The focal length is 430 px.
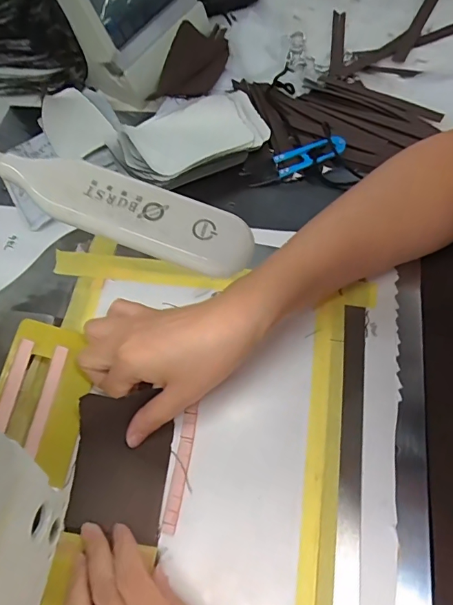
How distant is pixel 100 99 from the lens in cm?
48.6

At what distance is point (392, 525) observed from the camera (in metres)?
0.294

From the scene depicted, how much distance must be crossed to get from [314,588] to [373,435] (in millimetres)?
109

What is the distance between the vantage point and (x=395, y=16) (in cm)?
55.7

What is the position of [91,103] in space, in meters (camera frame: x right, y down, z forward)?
(-0.150, -0.221, 0.482)

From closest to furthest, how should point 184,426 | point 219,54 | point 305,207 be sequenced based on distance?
point 184,426 < point 305,207 < point 219,54

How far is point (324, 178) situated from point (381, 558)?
0.325m

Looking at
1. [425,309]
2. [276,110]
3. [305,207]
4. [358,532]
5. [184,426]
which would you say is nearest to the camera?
[358,532]

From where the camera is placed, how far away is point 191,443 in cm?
32.8

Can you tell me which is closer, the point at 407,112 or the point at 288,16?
the point at 407,112

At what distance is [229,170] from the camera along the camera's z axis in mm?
429

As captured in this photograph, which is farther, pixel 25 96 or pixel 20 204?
pixel 25 96

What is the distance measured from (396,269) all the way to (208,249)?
0.821 ft

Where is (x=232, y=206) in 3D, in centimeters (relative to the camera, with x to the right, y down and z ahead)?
(0.6, -9.3, 42.2)

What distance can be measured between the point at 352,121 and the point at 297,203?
116 mm

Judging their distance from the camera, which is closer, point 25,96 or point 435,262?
point 435,262

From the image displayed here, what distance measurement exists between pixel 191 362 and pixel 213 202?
0.184 metres

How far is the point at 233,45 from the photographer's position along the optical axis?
501mm

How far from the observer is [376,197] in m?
0.310

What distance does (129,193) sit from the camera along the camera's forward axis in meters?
0.178

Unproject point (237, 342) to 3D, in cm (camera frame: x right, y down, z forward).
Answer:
(0.7, 2.7, 29.7)

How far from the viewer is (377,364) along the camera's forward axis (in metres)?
0.345

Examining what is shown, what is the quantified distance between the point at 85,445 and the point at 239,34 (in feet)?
1.493
